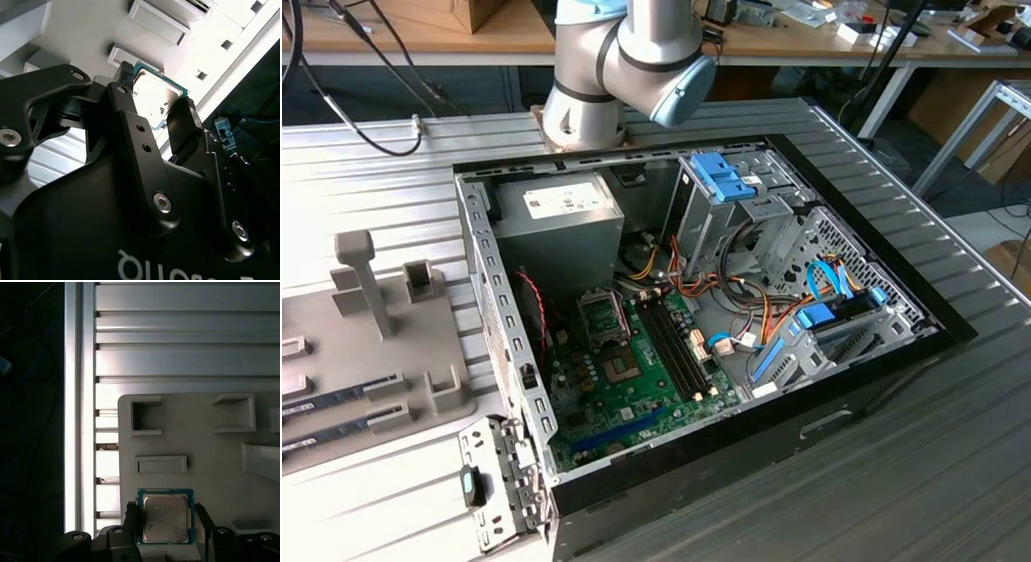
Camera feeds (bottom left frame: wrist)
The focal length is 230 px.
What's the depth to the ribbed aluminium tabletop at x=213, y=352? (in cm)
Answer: approx. 27.5 centimeters
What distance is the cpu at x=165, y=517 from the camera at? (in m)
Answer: approx. 0.149 meters
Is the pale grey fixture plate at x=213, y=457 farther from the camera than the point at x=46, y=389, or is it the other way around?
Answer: the point at x=46, y=389
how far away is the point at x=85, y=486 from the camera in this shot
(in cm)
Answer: approx. 27.1 centimeters
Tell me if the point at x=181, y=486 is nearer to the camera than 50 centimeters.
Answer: yes
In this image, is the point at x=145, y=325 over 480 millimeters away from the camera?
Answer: no
